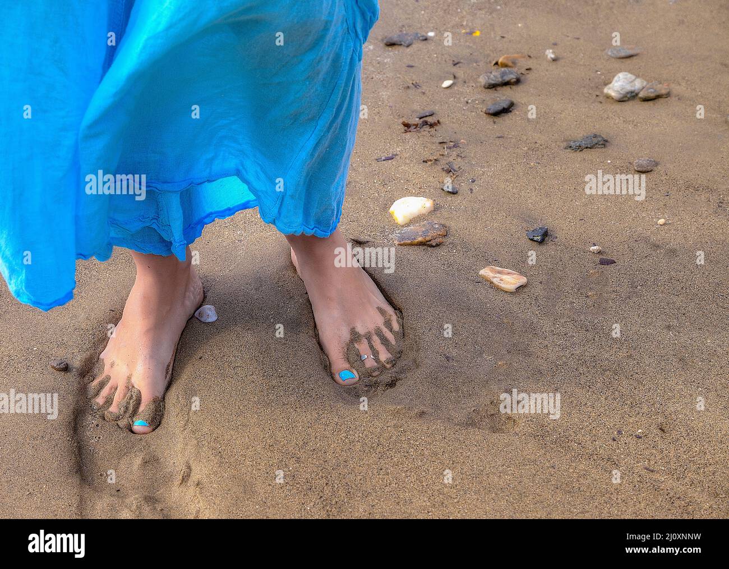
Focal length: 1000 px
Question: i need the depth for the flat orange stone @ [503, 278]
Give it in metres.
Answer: Approx. 1.306 metres.

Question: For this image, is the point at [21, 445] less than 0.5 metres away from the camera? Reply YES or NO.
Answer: NO.

